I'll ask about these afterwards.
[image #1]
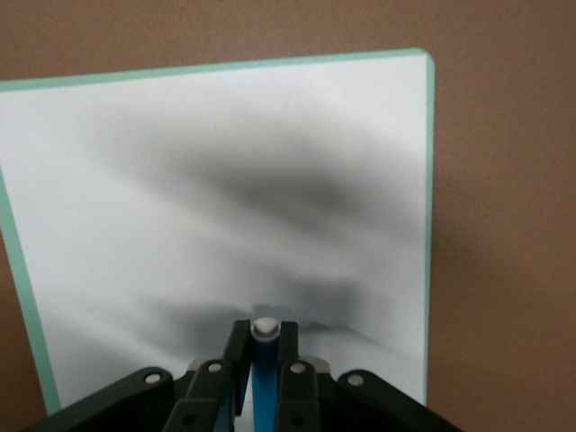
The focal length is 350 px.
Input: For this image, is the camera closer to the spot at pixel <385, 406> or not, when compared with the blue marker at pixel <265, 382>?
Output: Yes
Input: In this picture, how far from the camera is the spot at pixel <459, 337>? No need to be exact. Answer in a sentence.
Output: As far as I can tell, the spot at pixel <459, 337> is 19 centimeters from the camera.
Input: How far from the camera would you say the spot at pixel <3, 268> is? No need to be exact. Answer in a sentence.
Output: The spot at pixel <3, 268> has a depth from the camera of 19 centimeters.
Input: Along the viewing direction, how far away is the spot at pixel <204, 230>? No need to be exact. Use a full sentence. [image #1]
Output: The camera's distance to the spot at pixel <204, 230> comes out to 18 centimeters.
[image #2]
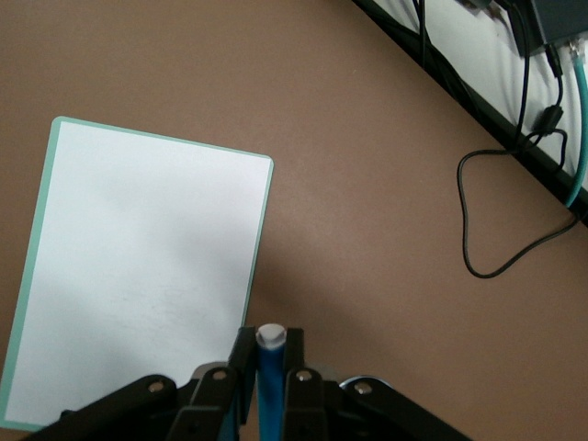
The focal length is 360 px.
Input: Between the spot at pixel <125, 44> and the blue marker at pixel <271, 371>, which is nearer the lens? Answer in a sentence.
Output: Of the blue marker at pixel <271, 371> and the spot at pixel <125, 44>, the camera is closer to the blue marker at pixel <271, 371>.
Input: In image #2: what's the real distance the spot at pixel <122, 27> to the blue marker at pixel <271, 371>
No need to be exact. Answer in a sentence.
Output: The real-world distance between the spot at pixel <122, 27> and the blue marker at pixel <271, 371> is approximately 37 centimeters.
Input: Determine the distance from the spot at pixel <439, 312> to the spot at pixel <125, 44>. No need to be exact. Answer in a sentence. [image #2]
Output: Measured in 3D, the distance from the spot at pixel <439, 312> to the spot at pixel <125, 44> is 42 centimeters.
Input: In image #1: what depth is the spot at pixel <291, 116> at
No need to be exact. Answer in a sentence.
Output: The camera is separated from the spot at pixel <291, 116> by 16 centimeters.
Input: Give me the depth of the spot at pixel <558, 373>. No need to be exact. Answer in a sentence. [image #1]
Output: As far as I can tell, the spot at pixel <558, 373> is 19 centimeters from the camera.
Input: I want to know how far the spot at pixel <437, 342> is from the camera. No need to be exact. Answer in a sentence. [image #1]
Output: The photo places the spot at pixel <437, 342> at a depth of 19 centimeters.
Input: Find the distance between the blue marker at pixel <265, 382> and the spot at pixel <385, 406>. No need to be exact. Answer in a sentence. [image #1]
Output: Measured in 3D, the distance from the blue marker at pixel <265, 382> to the spot at pixel <385, 406> is 7 centimeters.
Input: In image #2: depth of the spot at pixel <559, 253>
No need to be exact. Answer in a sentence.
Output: The spot at pixel <559, 253> appears at a camera distance of 38 centimeters.
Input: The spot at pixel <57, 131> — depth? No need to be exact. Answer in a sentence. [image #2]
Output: Measured from the camera, the spot at pixel <57, 131> is 35 centimeters away.
